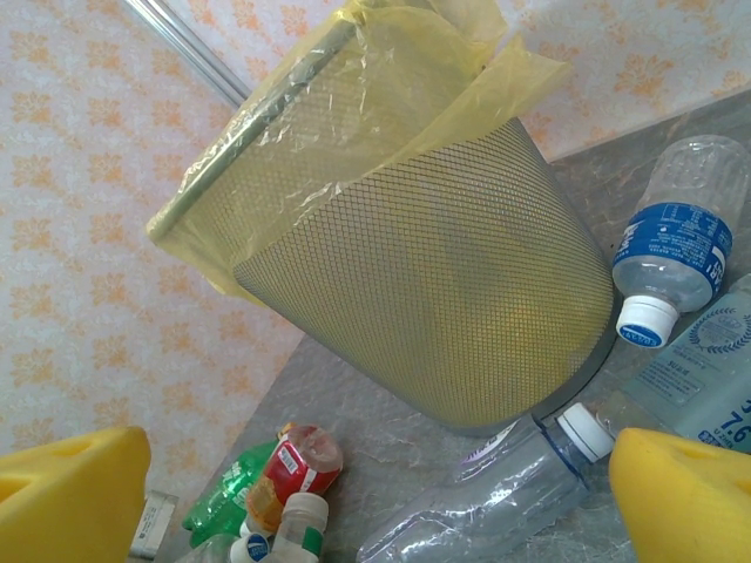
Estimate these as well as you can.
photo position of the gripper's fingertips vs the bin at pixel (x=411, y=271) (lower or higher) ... Lower.
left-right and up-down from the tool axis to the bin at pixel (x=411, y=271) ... Right 17 millimetres, down 40 millimetres.
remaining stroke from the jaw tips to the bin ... 170 millimetres.
